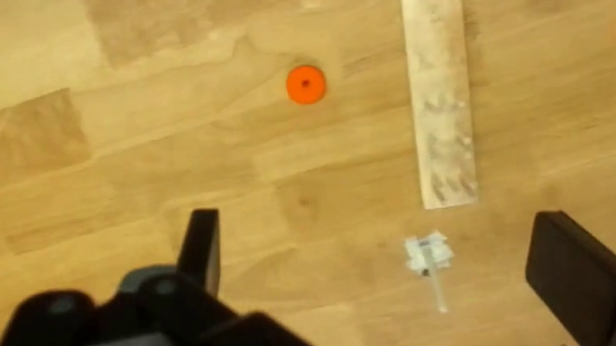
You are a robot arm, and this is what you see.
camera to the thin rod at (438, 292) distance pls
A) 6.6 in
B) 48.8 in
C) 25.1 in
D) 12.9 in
C)
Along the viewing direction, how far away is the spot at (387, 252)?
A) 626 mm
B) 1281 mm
A)
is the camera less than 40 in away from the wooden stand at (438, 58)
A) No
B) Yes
B)
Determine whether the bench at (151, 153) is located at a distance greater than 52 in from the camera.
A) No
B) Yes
A)
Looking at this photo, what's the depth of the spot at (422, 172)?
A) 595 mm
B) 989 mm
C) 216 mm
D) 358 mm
A)
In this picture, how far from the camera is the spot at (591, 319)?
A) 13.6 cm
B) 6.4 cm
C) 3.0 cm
A)
